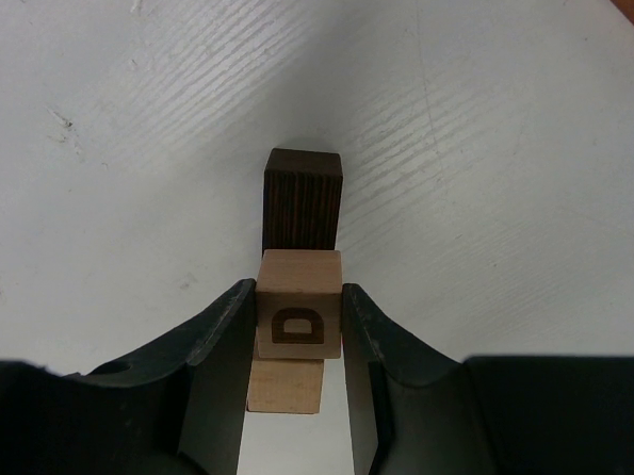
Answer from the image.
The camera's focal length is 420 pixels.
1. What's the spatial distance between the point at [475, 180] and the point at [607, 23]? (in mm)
73 millimeters.
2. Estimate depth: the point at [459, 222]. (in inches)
7.7 inches.
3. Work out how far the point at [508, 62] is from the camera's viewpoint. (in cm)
16.3 centimeters.
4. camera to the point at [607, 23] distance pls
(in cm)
15.7 centimeters.
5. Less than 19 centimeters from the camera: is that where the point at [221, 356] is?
Yes.
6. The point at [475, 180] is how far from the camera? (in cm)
18.6 centimeters.
